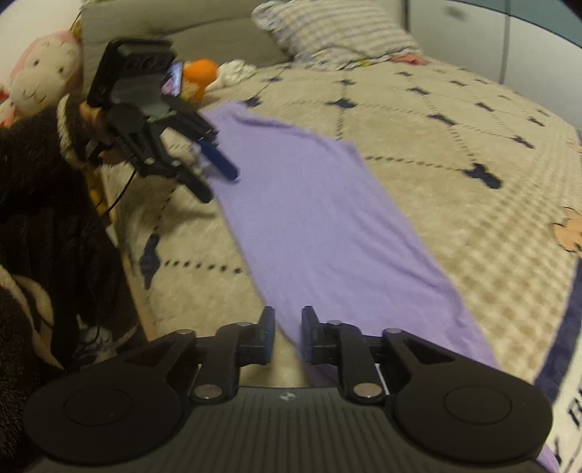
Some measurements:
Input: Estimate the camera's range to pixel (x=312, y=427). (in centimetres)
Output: Close to 4.3 centimetres.
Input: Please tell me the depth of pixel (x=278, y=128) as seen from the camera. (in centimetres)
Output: Roughly 40.0 centimetres.
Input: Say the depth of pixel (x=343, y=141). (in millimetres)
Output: Its depth is about 349 millimetres.
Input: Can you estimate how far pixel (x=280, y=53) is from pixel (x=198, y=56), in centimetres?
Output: Around 32.6 centimetres, point to point.
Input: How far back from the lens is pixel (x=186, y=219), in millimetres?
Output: The camera is 289 millimetres from pixel (x=186, y=219).
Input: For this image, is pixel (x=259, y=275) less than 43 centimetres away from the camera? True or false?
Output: true
